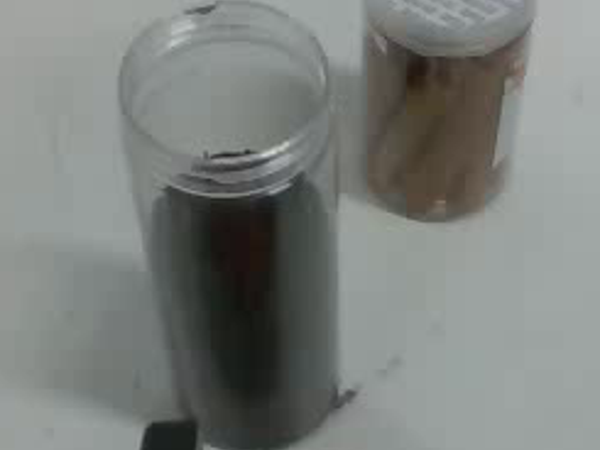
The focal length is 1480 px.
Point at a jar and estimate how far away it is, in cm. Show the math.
Pixel: (226, 94)
Edges: (144, 237), (334, 216)
Span in the image = √((334 − 144)² + (237 − 216)²) = 191 px
Actual span ≈ 5.9 cm
Depth = focal length × actual span ÷ span in the image = 1480 × 5.9 ÷ 191 = 45.7 cm
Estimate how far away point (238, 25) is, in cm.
43.3
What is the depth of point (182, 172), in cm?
41.1
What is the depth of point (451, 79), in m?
0.531
